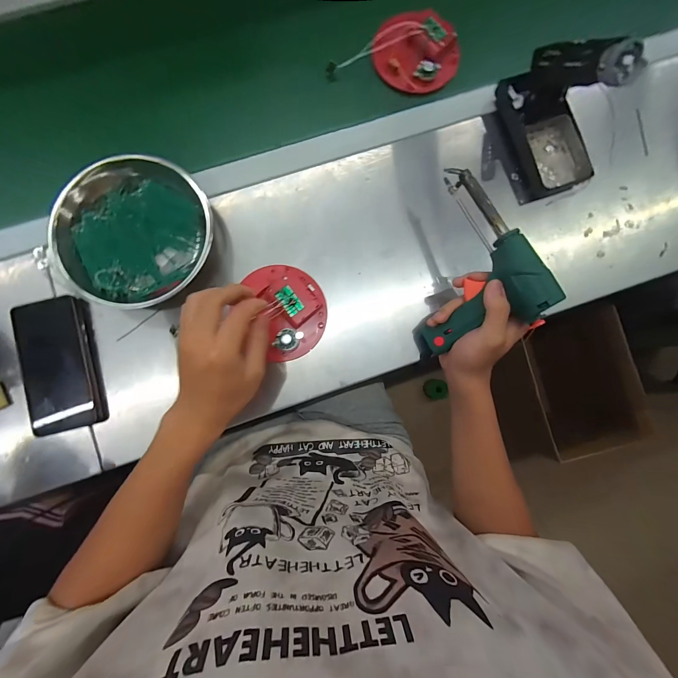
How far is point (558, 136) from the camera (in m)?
0.328
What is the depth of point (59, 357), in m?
0.361
